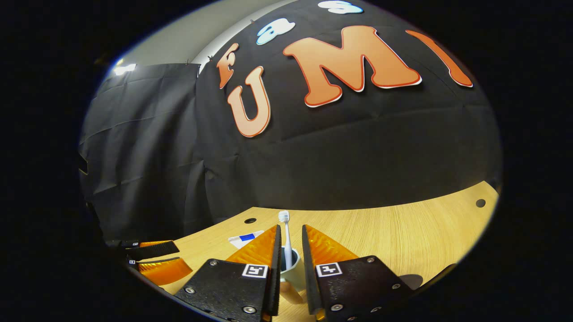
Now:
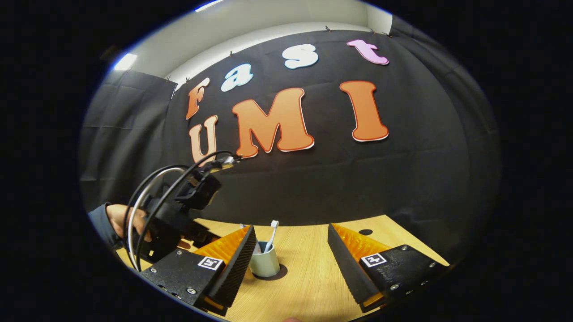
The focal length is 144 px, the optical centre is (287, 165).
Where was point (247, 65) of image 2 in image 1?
[280, 19]
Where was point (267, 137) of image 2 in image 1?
[352, 72]
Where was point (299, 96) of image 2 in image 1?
[372, 31]
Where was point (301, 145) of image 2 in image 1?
[406, 80]
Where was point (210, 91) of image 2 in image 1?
[242, 51]
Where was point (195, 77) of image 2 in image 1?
[219, 50]
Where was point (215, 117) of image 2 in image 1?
[259, 68]
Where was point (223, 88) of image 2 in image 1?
[259, 42]
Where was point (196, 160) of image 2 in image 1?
[242, 129]
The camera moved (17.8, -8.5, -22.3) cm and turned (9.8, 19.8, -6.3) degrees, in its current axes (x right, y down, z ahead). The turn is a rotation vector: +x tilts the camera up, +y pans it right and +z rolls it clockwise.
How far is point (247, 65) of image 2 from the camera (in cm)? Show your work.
Same point in image 1: (280, 19)
Lens distortion: too large to triangulate
Depth by eye ≈ 64.8 cm
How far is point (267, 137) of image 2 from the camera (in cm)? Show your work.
Same point in image 1: (352, 72)
Lens distortion: too large to triangulate
Depth by eye ≈ 60.6 cm
